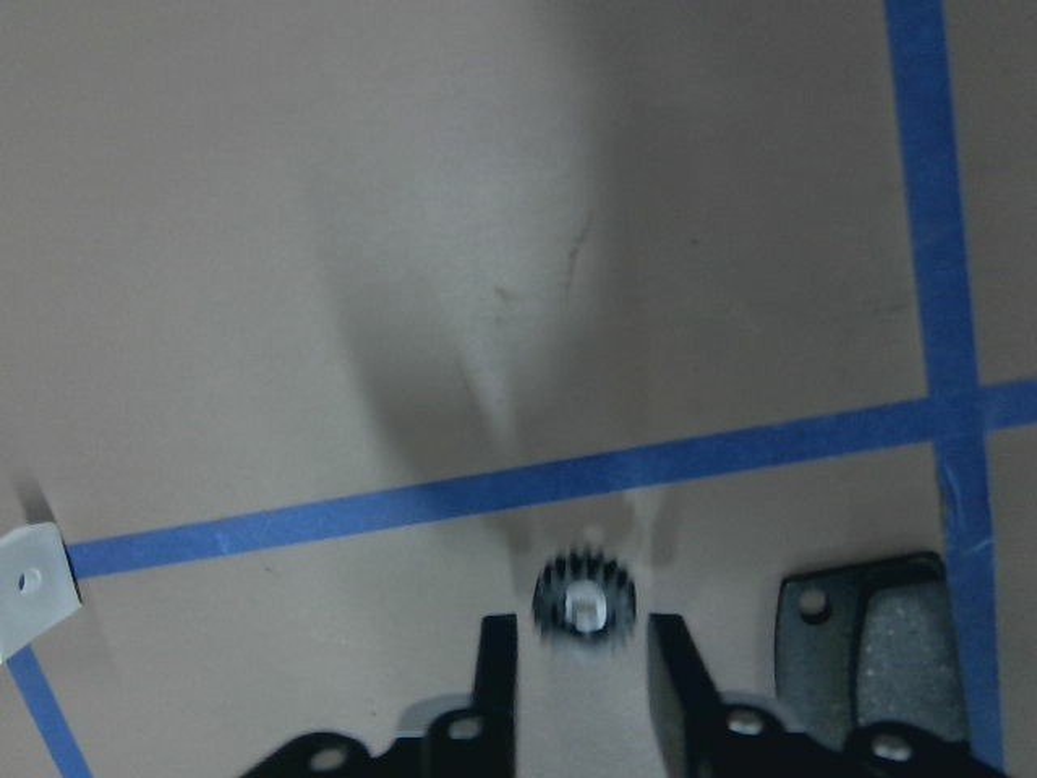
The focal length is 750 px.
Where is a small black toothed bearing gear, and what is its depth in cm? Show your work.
Position in the image: (585, 600)
Edges: (533, 595), (634, 595)
Size in pixels = 634 - 533 = 101 px
Real size ≈ 2.4 cm
Distance from the camera = focal length × real size / size in pixels = 750 × 2.4 / 101 = 17.8 cm
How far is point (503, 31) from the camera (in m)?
0.146
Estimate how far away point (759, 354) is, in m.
0.159
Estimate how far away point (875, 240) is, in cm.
15.0
